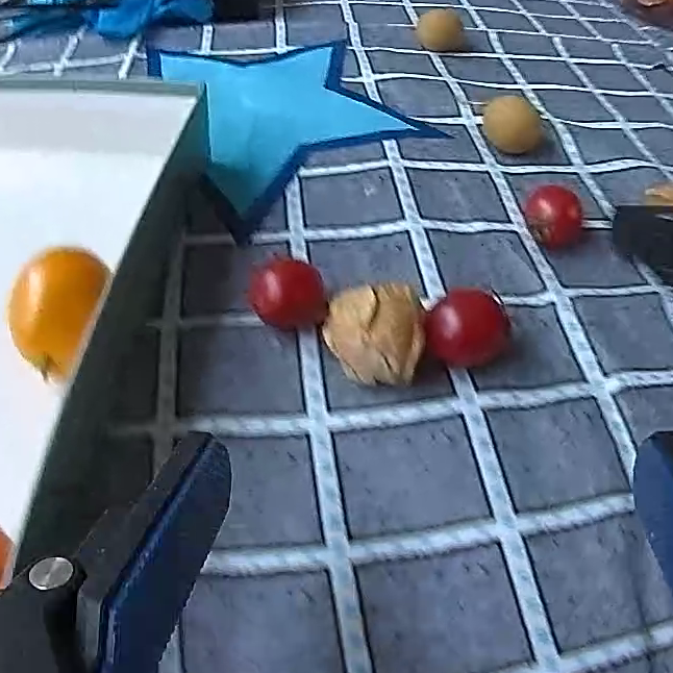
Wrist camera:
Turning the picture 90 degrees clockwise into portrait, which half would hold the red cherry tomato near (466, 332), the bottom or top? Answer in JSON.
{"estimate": "bottom"}
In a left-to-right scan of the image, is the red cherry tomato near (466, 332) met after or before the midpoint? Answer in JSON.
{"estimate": "after"}
